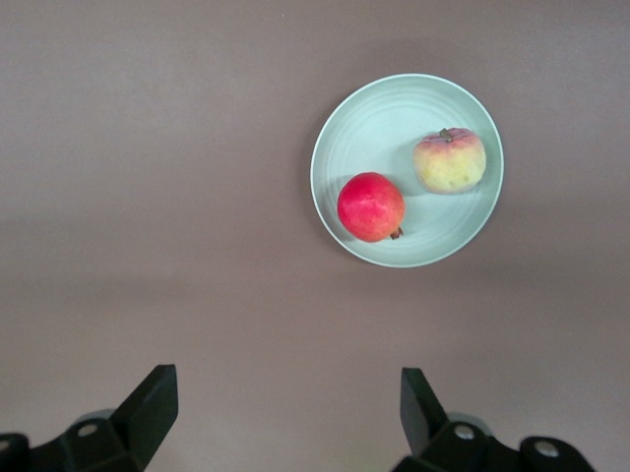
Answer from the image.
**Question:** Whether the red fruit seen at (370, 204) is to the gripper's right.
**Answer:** yes

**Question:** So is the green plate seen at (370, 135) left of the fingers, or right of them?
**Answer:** Hmm, right.

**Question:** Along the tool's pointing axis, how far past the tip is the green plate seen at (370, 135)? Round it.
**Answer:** 31 centimeters along the approach axis.

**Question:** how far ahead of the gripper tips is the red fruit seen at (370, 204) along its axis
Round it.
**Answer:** 26 centimeters forward.

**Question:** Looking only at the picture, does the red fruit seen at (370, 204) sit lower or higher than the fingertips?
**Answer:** In the picture, the red fruit seen at (370, 204) appears higher than the fingertips.

